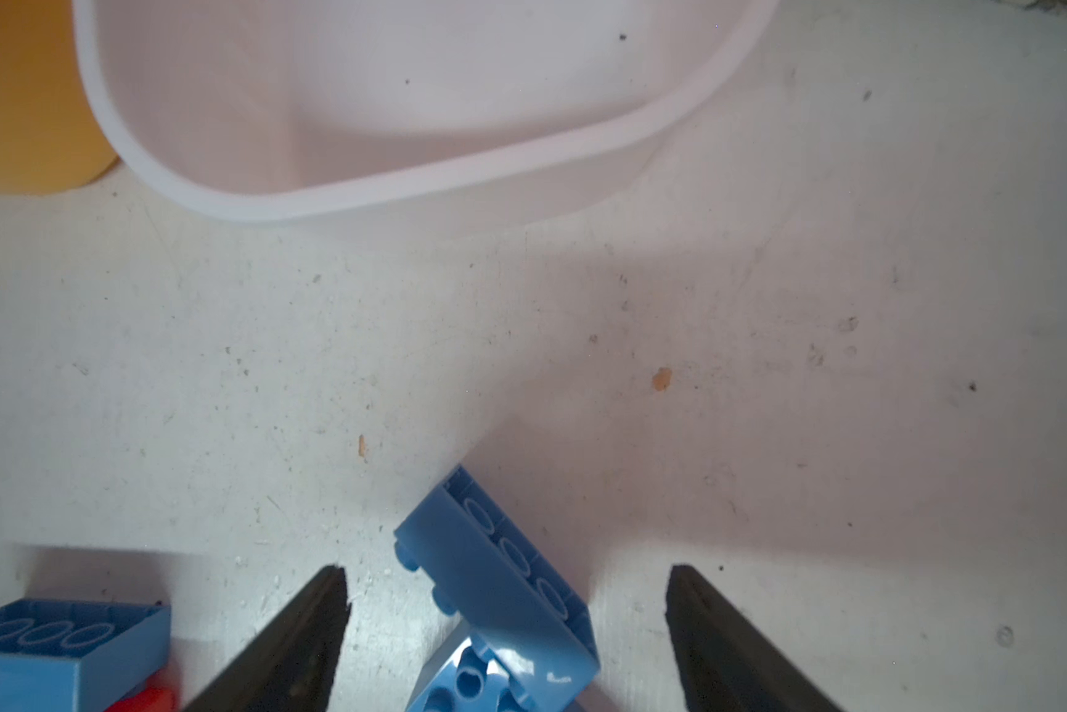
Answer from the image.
(1) Can u tell how long the light blue plastic brick @ (494, 579) is
Give it in mm.
Solution: 66mm
(2) Give an estimate of the distance between the white tub @ (448, 105) and the light blue plastic brick @ (494, 579). Give it in mm.
Solution: 150mm
